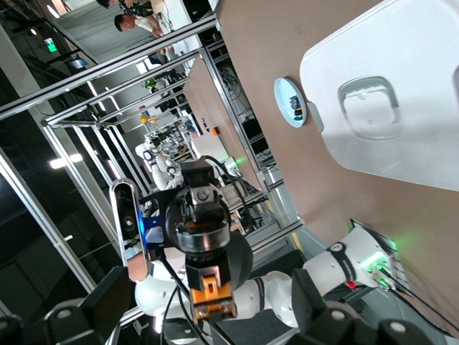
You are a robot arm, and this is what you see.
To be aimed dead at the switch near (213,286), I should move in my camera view down.
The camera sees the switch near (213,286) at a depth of 8 inches.
